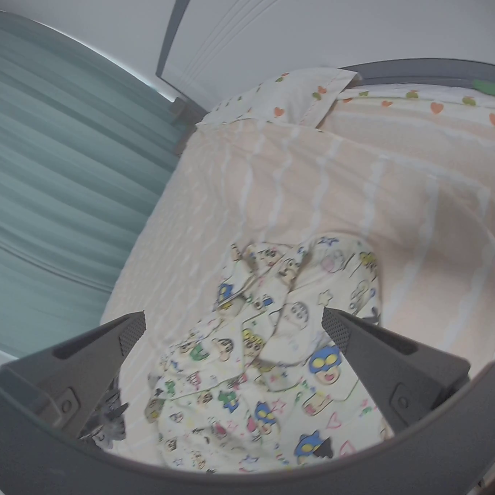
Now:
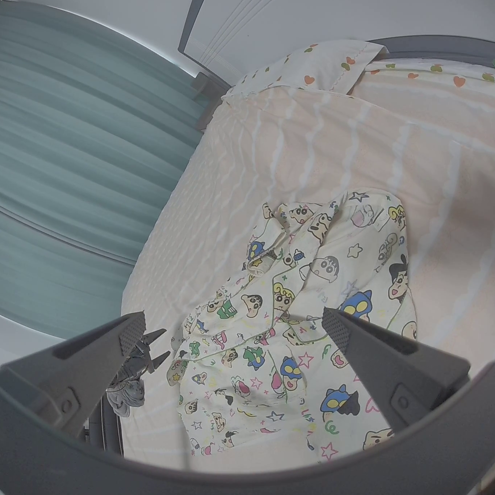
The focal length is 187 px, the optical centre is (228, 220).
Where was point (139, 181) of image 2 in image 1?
[116, 206]
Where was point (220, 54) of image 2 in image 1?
[196, 80]
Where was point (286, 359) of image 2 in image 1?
[259, 403]
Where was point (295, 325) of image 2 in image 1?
[266, 372]
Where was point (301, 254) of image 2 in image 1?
[270, 300]
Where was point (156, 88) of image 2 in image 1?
[134, 112]
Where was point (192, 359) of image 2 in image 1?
[168, 397]
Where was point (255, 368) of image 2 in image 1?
[230, 411]
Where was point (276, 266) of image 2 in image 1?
[246, 310]
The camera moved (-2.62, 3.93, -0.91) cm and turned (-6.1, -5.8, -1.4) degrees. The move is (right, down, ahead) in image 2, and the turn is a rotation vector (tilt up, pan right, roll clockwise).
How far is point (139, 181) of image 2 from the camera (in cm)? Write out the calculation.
Match in image 1: (116, 206)
Lens distortion: too large to triangulate
Depth by eye ≈ 145.8 cm
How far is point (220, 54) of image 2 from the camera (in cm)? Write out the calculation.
Match in image 1: (196, 80)
Lens distortion: too large to triangulate
Depth by eye ≈ 73.7 cm
